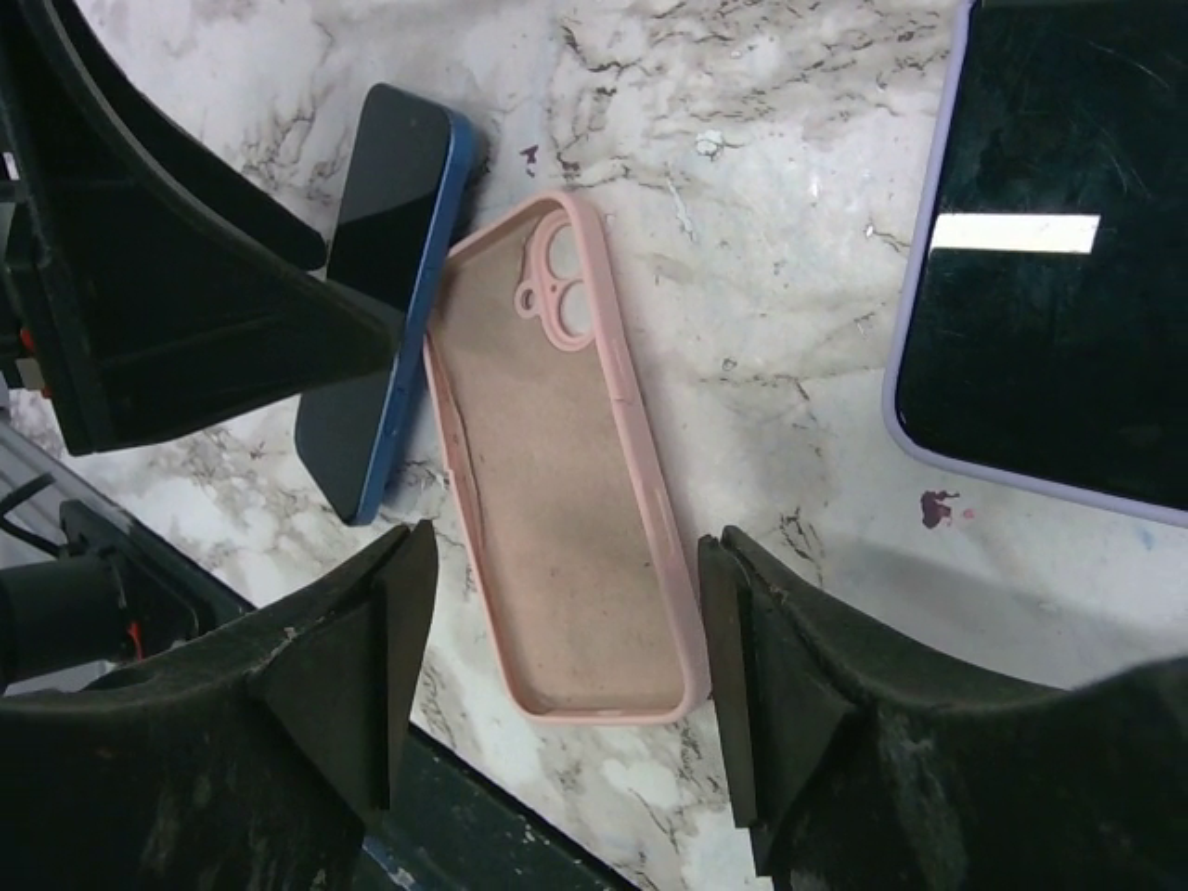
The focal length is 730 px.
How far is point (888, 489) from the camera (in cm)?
16.6
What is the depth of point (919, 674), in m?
0.075
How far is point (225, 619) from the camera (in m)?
0.370
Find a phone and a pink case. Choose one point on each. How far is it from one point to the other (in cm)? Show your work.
Phone: at (414, 156), depth: about 22.7 cm
Pink case: at (580, 565), depth: about 22.3 cm
Difference across the image: about 13.7 cm
Depth difference = 22.7 - 22.3 = 0.4 cm
Total distance = sqrt(difference across the image^2 + depth difference^2) = sqrt(13.7^2 + 0.4^2) = 13.7 cm
